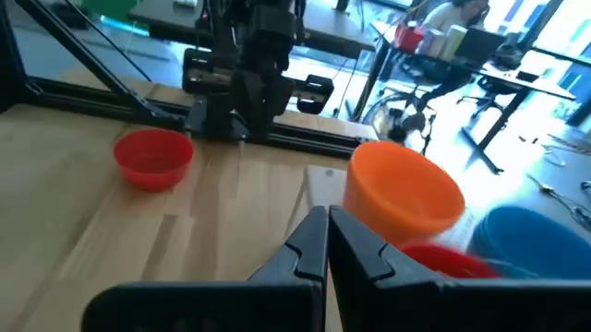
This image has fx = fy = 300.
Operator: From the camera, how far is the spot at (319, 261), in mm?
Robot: 66 mm
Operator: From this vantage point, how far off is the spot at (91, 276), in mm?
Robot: 349 mm
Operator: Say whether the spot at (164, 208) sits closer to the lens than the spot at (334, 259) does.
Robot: nope
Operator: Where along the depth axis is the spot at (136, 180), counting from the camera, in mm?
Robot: 447 mm
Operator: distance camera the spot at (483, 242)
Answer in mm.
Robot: 270 mm
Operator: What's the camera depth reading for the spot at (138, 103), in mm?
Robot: 574 mm
